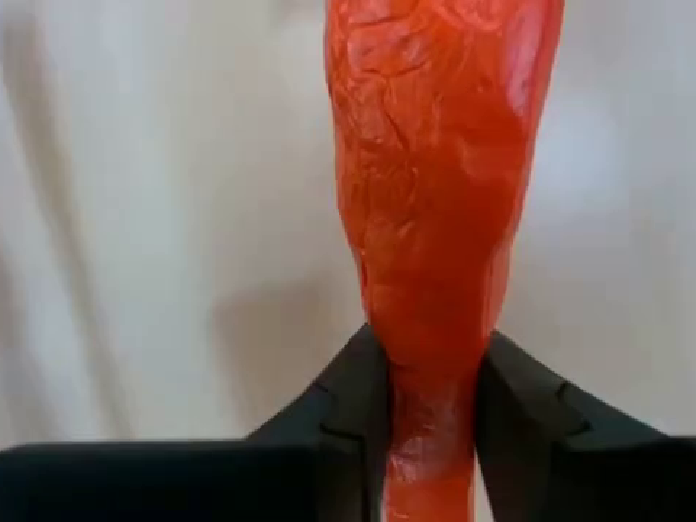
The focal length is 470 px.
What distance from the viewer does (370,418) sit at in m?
0.069

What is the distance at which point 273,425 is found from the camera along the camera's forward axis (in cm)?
6.4

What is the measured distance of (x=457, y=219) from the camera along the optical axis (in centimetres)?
6.7

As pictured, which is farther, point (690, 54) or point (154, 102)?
point (154, 102)

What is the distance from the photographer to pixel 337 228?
134mm

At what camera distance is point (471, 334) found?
0.252ft

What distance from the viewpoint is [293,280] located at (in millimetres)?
137

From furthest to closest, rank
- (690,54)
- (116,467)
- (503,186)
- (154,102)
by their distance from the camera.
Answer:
(154,102), (690,54), (503,186), (116,467)

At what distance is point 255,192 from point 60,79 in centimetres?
7.0

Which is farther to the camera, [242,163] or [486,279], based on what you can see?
[242,163]

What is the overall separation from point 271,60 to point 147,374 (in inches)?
3.96

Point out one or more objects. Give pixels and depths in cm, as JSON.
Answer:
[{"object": "orange carrot", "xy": [440, 173], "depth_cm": 6.5}]

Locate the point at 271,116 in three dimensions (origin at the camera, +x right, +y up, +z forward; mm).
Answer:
(-21, 41, 135)

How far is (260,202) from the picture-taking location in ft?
0.451

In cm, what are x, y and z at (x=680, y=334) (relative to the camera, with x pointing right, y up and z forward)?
(8.7, -1.9, 11.8)

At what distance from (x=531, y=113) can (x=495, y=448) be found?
0.056 m

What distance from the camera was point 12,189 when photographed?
0.152 m

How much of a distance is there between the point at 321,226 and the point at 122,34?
3.21 inches
